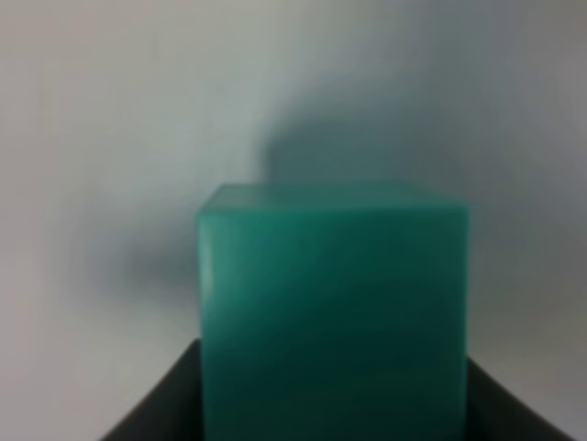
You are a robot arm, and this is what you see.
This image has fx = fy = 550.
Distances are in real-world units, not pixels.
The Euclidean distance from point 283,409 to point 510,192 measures 83 mm.
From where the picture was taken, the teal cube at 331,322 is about 90 mm away.
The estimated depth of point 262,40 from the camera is 139 mm.
